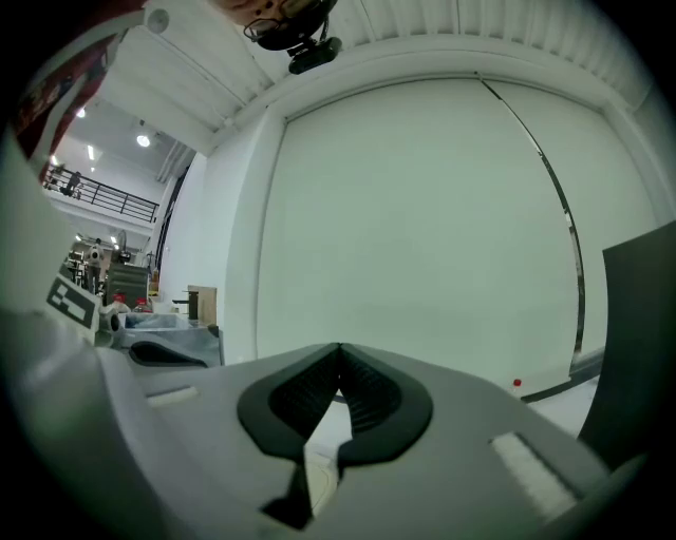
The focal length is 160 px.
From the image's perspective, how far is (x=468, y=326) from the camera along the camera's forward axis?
0.491 meters

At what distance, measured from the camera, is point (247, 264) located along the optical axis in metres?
0.883

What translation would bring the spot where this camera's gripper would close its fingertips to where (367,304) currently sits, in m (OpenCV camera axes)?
(0.118, 0.107, 0.547)

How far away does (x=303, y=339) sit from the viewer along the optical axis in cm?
74.3

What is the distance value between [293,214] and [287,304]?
510 mm

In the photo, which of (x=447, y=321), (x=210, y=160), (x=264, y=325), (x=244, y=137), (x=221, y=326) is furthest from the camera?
(x=210, y=160)

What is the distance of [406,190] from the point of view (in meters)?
0.656

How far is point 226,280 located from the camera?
75.3cm

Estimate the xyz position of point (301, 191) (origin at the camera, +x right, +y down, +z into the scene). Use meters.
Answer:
(-0.235, -0.451, 0.895)

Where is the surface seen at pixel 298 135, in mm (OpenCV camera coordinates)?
(-334, -1036, 1033)

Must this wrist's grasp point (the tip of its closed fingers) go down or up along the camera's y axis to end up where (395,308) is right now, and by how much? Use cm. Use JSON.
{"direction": "down", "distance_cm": 11.6}

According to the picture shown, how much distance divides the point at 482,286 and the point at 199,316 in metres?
1.454

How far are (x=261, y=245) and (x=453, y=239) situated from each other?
1.039m

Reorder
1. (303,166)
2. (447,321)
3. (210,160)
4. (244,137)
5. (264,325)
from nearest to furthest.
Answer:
1. (447,321)
2. (264,325)
3. (303,166)
4. (244,137)
5. (210,160)

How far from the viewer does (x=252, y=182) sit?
0.919 metres

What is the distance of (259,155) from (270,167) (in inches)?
4.98

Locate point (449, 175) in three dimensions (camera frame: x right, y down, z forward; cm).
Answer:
(49.4, -41.3, 58.6)

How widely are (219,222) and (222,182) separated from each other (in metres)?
0.420

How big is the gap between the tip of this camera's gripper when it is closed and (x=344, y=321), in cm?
60.3

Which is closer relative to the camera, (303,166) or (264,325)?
(264,325)

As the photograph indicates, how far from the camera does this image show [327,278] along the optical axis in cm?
73.9

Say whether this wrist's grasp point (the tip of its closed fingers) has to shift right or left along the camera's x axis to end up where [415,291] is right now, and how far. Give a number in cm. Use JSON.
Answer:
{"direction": "right", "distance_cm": 30.0}

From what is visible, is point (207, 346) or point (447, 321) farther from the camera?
point (207, 346)

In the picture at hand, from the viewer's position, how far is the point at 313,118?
3.337ft

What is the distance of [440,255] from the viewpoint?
56.8 centimetres

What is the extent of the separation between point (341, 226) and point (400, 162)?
1.441 ft
